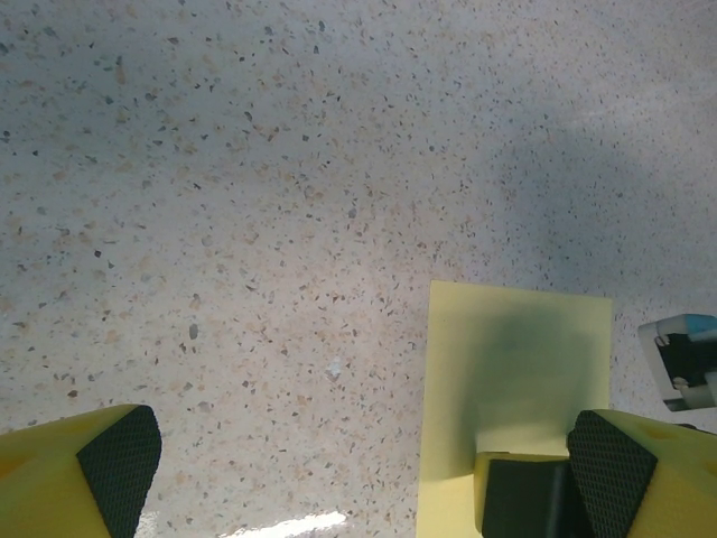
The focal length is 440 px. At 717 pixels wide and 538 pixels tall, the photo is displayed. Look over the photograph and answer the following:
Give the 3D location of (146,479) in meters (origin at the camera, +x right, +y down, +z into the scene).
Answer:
(-0.044, 0.044, 0.090)

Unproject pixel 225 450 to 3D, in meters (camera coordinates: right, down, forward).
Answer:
(-0.051, 0.069, 0.166)

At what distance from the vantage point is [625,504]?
0.246 ft

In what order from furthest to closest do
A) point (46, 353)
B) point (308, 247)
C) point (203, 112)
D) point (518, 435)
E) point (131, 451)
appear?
point (518, 435)
point (308, 247)
point (203, 112)
point (46, 353)
point (131, 451)

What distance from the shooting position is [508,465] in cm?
19.9

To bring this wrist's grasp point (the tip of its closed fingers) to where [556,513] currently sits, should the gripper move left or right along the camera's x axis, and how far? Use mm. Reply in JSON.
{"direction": "right", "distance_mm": 80}

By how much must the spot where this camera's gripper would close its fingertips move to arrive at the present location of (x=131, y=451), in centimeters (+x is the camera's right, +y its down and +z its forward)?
(-4.5, 0.1, -0.9)

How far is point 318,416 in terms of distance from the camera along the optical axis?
18.9 cm

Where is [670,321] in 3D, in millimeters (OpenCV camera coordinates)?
(141, 24, 195)

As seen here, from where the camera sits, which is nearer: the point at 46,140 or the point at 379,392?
the point at 46,140

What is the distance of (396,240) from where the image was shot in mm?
214

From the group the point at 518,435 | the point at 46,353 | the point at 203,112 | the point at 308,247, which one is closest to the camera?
the point at 46,353

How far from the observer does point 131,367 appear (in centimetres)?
14.8

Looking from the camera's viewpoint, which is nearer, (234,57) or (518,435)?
(234,57)

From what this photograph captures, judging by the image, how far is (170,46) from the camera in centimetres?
15.7

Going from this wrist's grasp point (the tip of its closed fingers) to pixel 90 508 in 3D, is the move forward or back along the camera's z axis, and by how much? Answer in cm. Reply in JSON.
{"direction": "back", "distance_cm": 2.1}

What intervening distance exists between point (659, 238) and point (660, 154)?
7.6 centimetres

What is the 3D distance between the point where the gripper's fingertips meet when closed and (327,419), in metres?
0.104

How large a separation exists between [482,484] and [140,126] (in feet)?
0.707

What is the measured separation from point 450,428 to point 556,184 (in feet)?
0.577

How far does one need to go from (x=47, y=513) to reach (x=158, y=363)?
0.094m

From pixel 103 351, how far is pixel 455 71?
217 mm

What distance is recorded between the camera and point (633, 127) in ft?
1.173

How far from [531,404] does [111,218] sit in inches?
9.95

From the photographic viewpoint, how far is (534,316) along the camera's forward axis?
10.90 inches

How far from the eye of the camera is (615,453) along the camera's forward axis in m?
0.077

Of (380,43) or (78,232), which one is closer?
(78,232)
